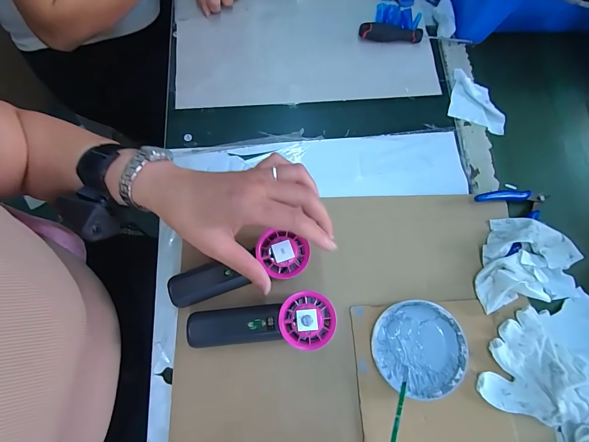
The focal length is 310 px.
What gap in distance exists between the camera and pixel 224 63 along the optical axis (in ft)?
1.47

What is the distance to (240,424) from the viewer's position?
0.33 metres

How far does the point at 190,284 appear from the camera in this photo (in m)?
0.33

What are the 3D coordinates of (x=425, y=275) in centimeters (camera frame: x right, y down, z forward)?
(16.0, 6.7, 37.7)

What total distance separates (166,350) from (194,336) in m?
0.05

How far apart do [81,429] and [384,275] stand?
350 mm

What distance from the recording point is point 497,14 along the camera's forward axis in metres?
0.42

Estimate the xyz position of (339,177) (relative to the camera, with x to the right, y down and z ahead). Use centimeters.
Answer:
(5.9, -5.7, 40.7)

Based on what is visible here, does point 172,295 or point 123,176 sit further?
point 172,295

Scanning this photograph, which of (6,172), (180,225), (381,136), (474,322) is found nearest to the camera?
(180,225)

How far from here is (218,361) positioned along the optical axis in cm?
35.0

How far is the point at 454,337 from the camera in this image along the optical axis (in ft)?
1.14

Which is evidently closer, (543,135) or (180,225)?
(180,225)

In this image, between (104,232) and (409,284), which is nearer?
(104,232)

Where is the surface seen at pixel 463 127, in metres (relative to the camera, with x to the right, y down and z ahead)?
(0.238, -0.132, 0.436)

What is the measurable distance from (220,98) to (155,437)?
0.41 metres

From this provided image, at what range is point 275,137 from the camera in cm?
42.2

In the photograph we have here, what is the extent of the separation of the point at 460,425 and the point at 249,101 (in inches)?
18.53

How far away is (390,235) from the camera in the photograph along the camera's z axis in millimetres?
393

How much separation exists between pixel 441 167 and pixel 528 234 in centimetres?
12.8

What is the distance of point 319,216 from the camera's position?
0.29 meters

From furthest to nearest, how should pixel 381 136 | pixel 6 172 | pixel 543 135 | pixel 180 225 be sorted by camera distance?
pixel 543 135 > pixel 381 136 > pixel 6 172 > pixel 180 225

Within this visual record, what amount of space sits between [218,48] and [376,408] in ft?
1.68
